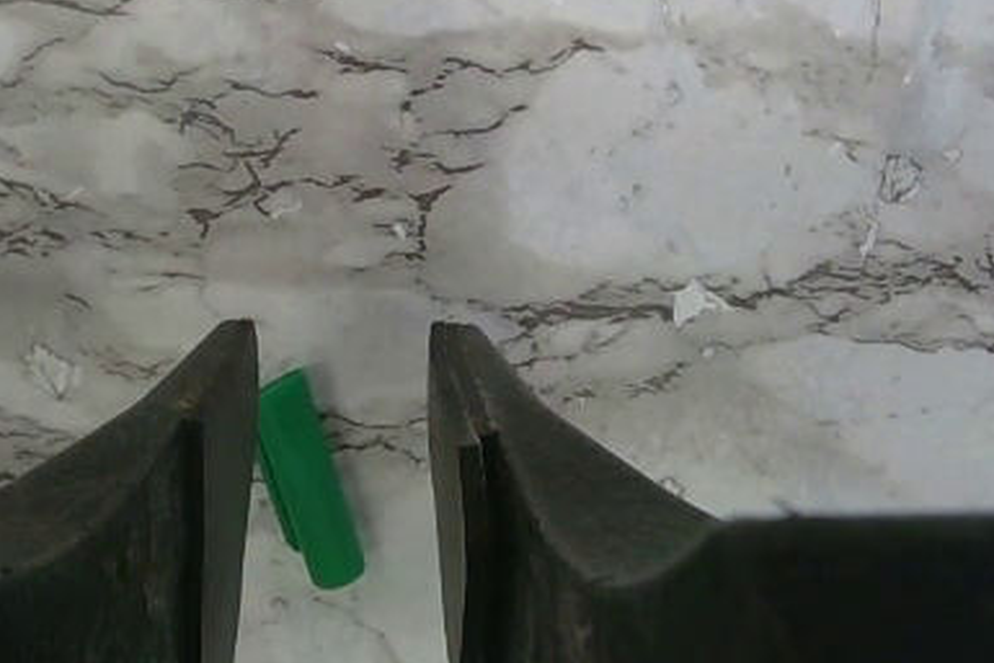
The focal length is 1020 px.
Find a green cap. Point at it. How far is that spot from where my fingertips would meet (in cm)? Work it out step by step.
Where the fingertips would meet: pixel (342, 341), depth ≈ 14.9 cm
Green cap: pixel (308, 509), depth ≈ 18.9 cm
Ahead = object depth − fingertip depth = 18.9 − 14.9 = 4.0 cm
Right of the fingertips ≈ -0.8 cm
Down from the fingertips ≈ 3.6 cm
Distance = √(ahead² + right² + down²) = √(4.0² + (-0.8)² + 3.6²) = 5.4 cm
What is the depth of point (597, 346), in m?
0.191
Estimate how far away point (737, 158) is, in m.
0.185
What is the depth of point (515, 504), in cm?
8.2
